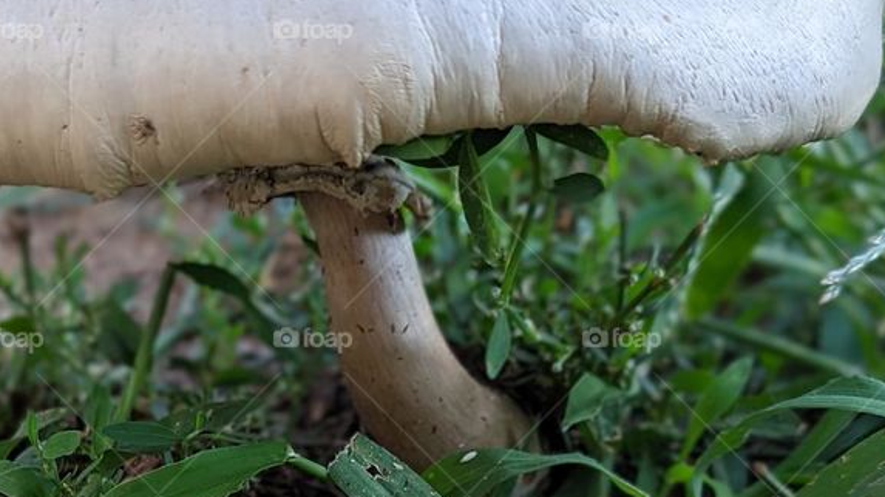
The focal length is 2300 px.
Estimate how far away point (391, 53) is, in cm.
23.4
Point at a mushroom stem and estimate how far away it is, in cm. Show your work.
Pixel: (399, 343)
Endpoints: (317, 192), (461, 449)
Apparent size = sqrt((461 - 317)^2 + (449 - 192)^2) = 295 px
True size: about 3.9 cm
Distance from the camera = focal length * true size / apparent size = 2300 * 3.9 / 295 = 30.4 cm
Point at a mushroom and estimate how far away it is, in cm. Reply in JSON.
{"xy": [269, 5], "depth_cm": 23.3}
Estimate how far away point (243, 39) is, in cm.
23.1
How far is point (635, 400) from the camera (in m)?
0.325
